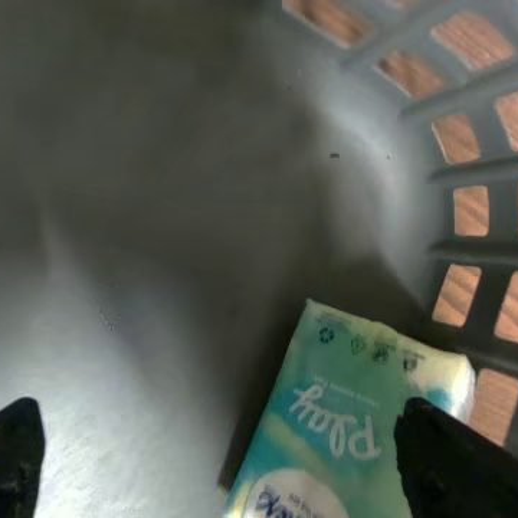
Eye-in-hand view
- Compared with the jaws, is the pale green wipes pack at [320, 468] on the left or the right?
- Right.
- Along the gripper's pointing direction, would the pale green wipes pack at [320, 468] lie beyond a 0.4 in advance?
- Yes.
